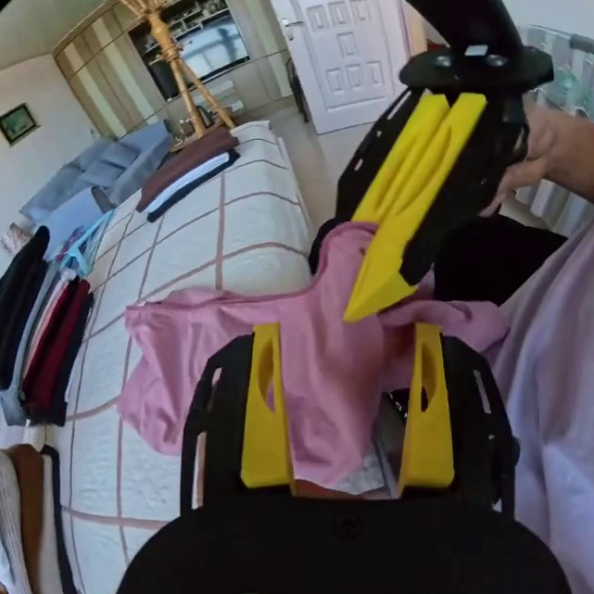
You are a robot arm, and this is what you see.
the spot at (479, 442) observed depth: 0.055 m
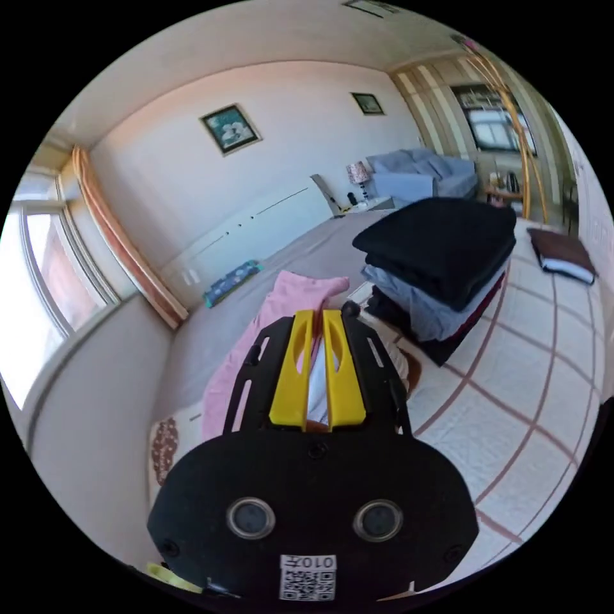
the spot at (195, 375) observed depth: 0.702 m
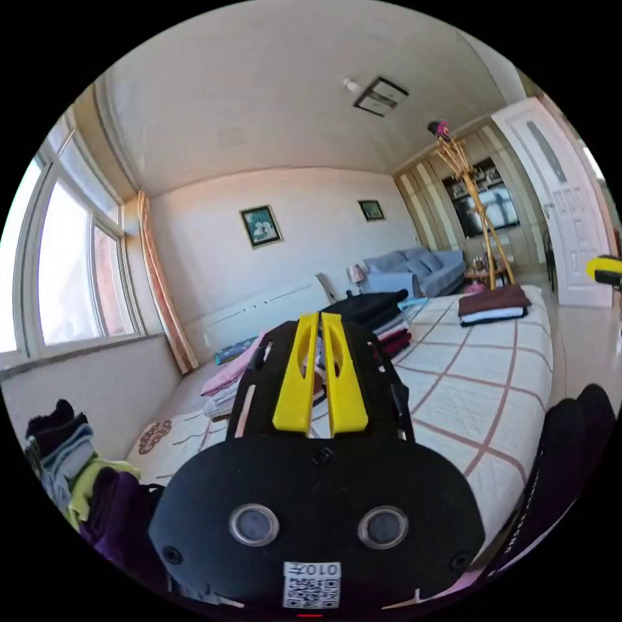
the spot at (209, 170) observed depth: 1.814 m
